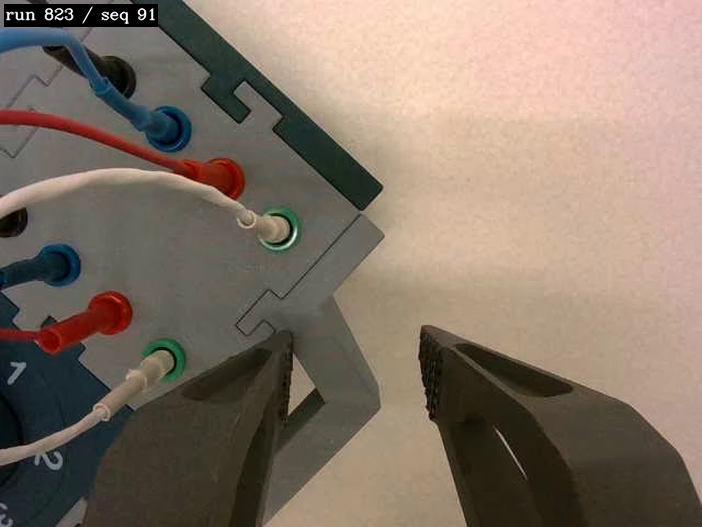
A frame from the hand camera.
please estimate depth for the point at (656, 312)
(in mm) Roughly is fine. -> 220
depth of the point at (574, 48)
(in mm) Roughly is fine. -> 204
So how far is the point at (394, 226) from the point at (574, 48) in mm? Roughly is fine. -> 108
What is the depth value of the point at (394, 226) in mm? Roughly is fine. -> 216
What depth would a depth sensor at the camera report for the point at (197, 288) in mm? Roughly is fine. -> 129
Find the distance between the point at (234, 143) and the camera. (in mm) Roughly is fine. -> 123
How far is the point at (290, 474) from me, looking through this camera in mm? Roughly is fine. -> 139
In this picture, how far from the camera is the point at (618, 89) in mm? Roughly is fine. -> 206
